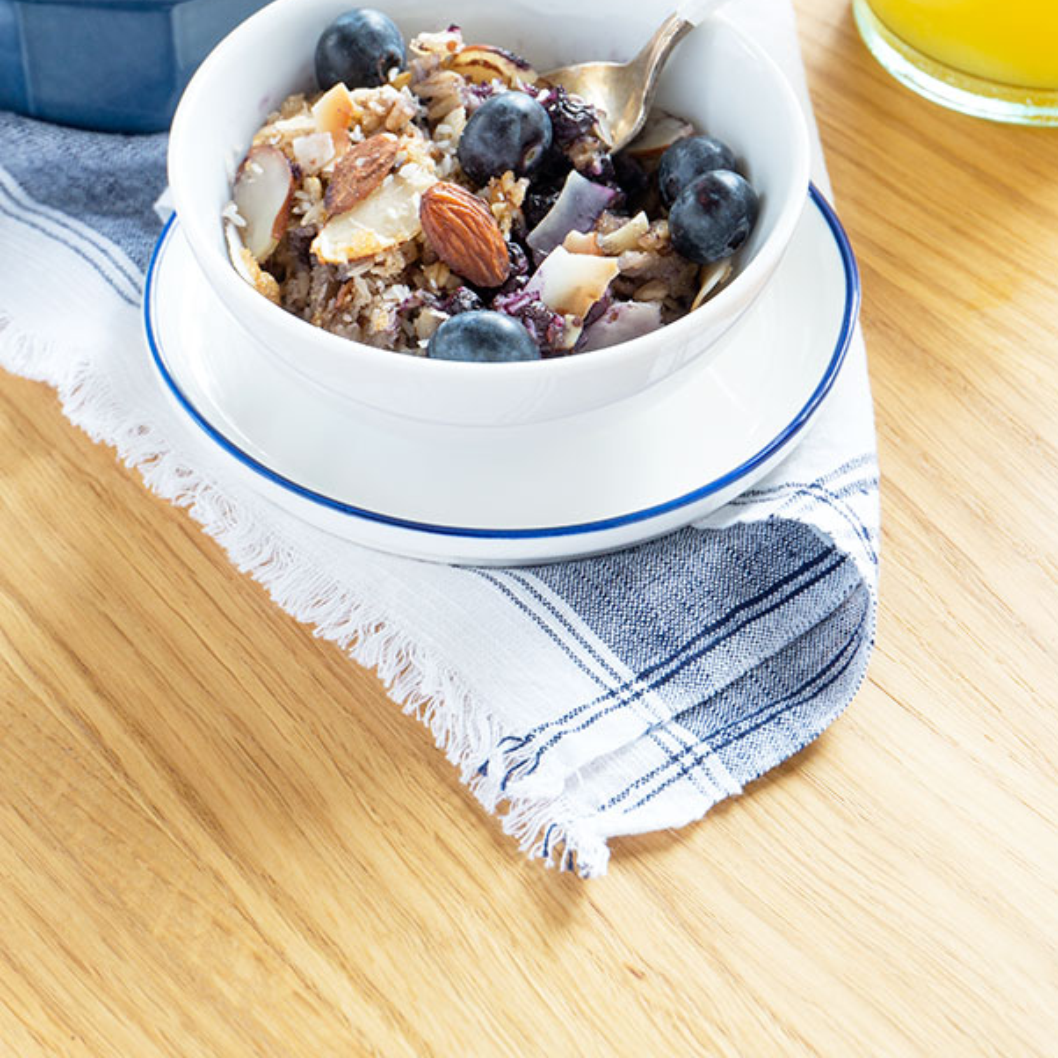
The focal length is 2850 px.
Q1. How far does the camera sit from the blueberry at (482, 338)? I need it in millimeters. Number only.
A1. 506

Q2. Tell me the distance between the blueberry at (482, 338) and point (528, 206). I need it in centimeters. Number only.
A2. 5

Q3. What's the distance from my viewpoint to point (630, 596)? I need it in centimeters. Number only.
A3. 52

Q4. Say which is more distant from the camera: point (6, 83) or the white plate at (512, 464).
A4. point (6, 83)

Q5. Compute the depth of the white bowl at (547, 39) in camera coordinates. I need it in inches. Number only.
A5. 23

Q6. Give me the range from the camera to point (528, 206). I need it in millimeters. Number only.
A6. 546

